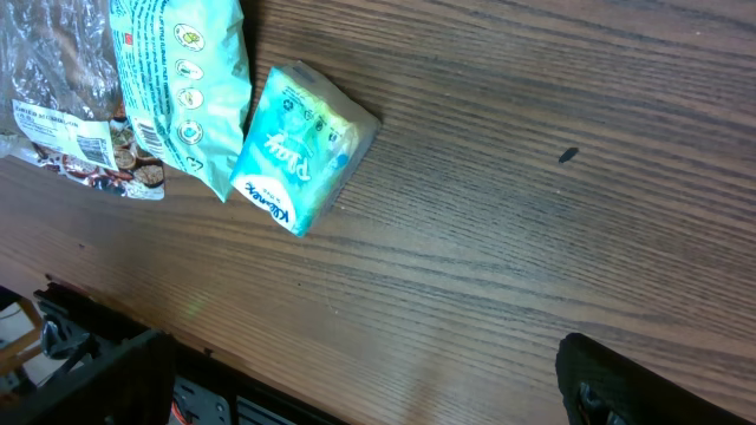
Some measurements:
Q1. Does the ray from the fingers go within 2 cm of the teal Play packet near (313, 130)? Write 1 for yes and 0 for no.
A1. 0

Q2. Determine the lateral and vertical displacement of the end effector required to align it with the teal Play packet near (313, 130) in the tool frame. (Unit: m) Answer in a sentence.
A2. To line the gripper up with the teal Play packet near (313, 130) in its own frame, it should move 0.028 m left and 0.032 m up.

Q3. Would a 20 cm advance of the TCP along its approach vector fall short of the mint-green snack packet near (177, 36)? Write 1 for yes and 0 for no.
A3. 0

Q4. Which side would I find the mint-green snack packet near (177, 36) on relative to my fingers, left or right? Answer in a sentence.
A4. Aligning the TCP with the mint-green snack packet near (177, 36) requires a shift to the left.

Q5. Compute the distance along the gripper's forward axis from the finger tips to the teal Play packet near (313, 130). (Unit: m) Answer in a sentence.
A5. Depth-wise, along the approach, the teal Play packet near (313, 130) lies in front of the fingers by 0.099 m.

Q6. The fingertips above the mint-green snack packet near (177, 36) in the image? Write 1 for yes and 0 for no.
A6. 0.

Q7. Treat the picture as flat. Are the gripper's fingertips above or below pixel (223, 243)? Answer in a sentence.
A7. In the picture, the gripper's fingertips are below pixel (223, 243).

